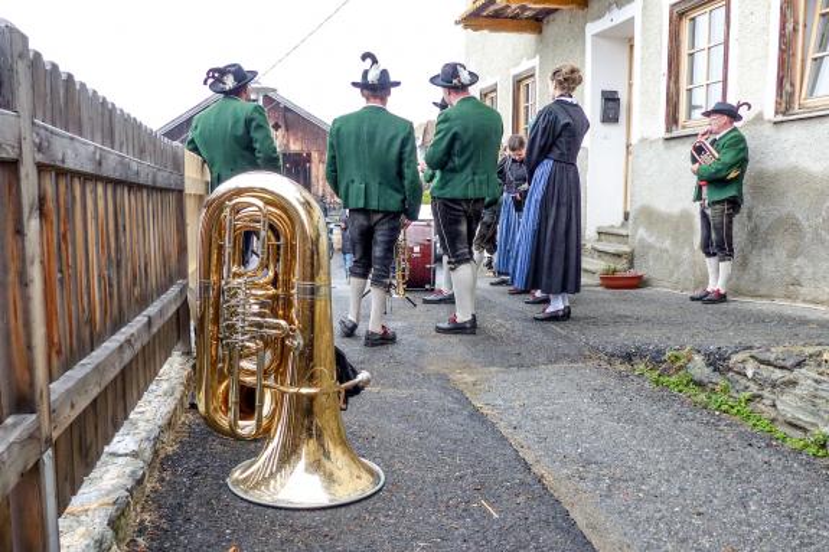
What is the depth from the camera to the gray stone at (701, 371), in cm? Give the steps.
Edges: (691, 354), (719, 383)
Actual span parallel to the image plane ≈ 22.1 cm
Apparent span = √((719 − 691)² + (383 − 354)²) = 40 px
Focal length ≈ 740 px
Distance = focal length × actual span / apparent span = 740 × 22.1 / 40 = 408.9 cm
